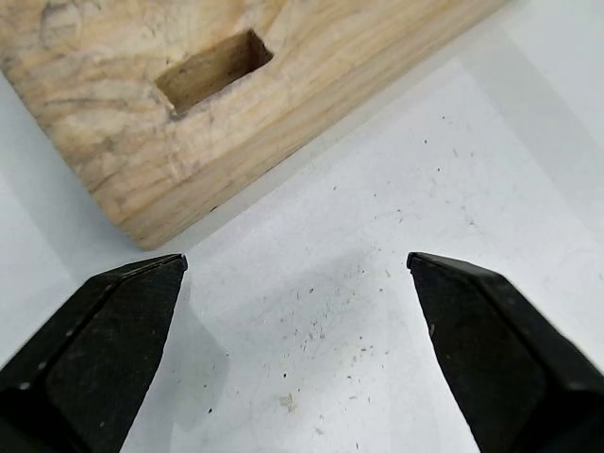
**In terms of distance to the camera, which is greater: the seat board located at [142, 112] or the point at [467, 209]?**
The point at [467, 209].

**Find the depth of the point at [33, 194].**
10.3 centimetres.

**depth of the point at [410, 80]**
13.4 centimetres.

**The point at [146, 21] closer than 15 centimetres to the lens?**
Yes.

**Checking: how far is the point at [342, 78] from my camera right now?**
9.3 centimetres.

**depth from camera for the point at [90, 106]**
7.5 centimetres.

